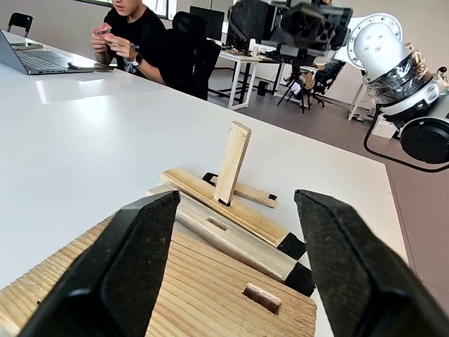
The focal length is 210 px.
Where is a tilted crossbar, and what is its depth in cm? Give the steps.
Position in the image: (231, 163)
Opposite edges: (221, 203), (241, 123)
Apparent size = √((241 - 221)² + (203 - 123)²) = 82 px
Physical size ≈ 11.0 cm
Depth = focal length × physical size / apparent size = 210 × 11.0 / 82 = 28.2 cm
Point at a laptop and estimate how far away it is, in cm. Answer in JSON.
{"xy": [42, 57], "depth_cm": 76.1}
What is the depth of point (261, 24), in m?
0.23
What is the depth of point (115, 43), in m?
0.87
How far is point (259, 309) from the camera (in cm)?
18.3
